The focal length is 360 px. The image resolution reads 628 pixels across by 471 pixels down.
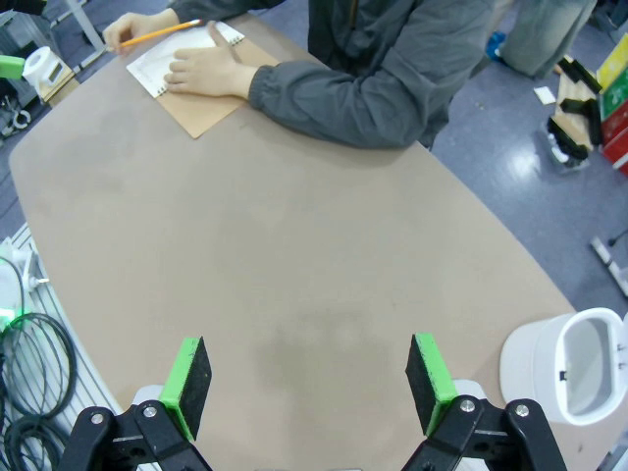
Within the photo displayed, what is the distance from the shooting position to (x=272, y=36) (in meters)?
0.597

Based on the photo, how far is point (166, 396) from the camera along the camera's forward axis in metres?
0.097

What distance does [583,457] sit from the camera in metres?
0.369

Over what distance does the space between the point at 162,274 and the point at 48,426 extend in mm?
452

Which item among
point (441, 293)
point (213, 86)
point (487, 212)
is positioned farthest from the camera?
point (213, 86)

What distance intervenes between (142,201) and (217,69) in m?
0.248

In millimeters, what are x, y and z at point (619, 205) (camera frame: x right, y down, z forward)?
(1685, -221, 1434)

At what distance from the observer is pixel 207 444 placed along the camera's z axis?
404 mm

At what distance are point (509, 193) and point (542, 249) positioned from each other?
0.975ft

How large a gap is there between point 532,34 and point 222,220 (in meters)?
1.872

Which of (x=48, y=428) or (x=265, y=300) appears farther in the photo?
(x=48, y=428)

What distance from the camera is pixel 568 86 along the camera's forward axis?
163.9 centimetres

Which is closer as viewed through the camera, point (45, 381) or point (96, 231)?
point (96, 231)

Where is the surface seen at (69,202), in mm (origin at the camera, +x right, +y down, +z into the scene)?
(-421, -74, 506)

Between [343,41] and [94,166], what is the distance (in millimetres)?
519

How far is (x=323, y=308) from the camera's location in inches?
17.90

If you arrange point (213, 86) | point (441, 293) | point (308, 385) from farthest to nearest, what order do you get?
point (213, 86)
point (441, 293)
point (308, 385)

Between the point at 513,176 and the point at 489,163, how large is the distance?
0.137 m

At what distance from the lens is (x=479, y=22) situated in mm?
374

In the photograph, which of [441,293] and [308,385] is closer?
[308,385]

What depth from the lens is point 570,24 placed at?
3.851 feet

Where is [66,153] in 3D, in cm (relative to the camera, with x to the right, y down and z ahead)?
(-46.4, -17.2, 53.6)

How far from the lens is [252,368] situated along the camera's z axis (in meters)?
0.433
